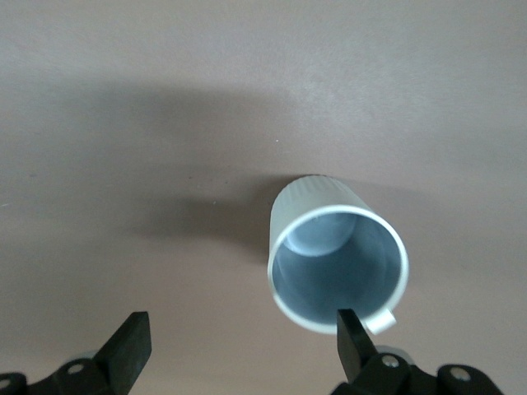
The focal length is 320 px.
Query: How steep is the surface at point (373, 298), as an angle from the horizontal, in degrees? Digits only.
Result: 86
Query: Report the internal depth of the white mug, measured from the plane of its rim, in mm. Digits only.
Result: 92
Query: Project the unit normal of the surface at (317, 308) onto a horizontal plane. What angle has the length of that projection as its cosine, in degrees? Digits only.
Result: 3
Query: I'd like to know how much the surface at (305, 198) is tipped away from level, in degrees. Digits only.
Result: 88
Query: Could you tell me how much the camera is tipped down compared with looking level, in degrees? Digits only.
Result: 73
